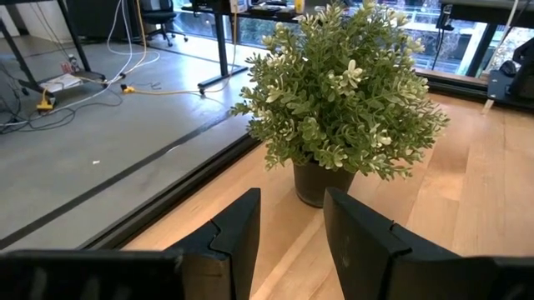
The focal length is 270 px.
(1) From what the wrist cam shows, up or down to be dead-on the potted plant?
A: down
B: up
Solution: B
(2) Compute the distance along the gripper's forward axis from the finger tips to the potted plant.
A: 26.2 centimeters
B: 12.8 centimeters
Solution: B
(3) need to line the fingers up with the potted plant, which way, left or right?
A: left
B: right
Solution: B
